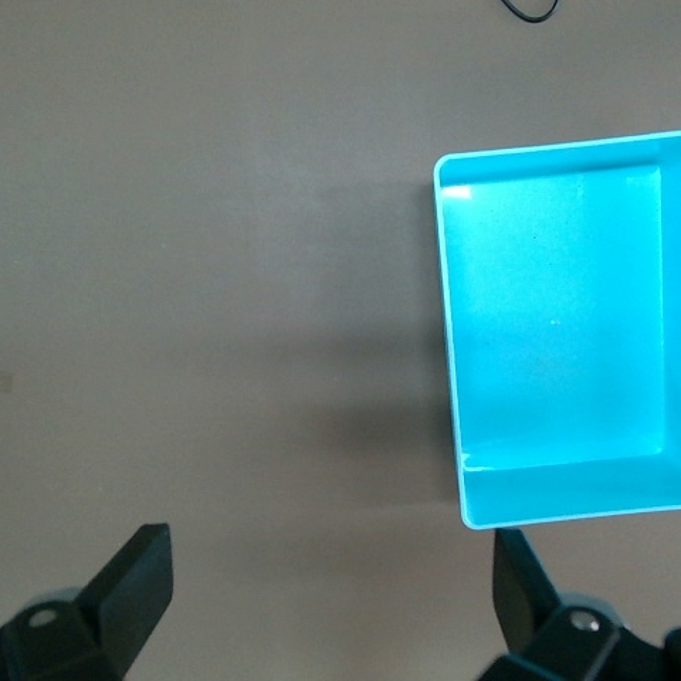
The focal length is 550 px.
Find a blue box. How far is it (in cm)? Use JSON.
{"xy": [589, 251], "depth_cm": 54.8}
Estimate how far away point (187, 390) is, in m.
0.57
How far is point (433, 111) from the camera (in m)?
0.53
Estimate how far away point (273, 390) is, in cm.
57.3
